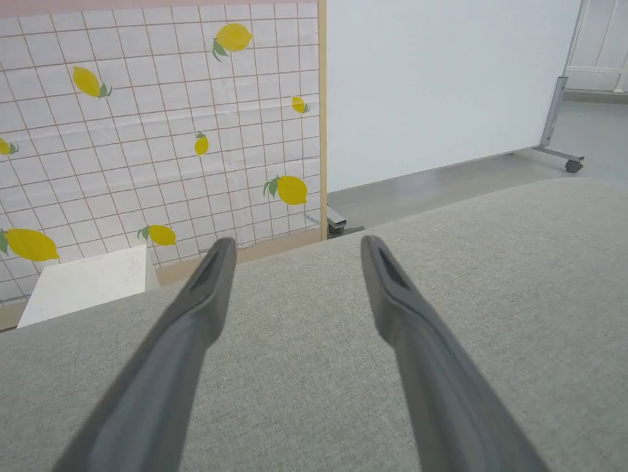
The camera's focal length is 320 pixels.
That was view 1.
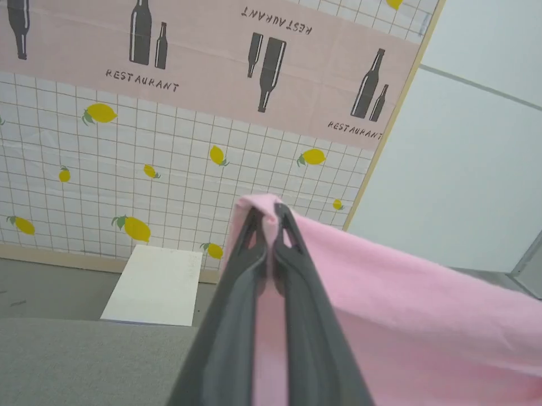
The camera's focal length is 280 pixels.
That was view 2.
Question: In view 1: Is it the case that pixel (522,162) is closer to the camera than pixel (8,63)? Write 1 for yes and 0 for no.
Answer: 0

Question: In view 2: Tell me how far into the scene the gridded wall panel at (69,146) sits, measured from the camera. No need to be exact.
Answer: 71 centimetres.

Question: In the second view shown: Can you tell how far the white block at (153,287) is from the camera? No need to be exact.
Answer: 77 centimetres.

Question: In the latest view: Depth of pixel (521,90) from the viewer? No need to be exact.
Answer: 101 centimetres.

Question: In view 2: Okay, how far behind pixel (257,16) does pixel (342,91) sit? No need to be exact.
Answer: 12 centimetres.

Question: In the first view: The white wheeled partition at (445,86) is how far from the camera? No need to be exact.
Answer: 109 centimetres.

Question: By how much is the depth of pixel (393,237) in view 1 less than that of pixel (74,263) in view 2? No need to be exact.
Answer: 54 centimetres.

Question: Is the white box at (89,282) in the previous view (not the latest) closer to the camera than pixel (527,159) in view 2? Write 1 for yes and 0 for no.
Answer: 1

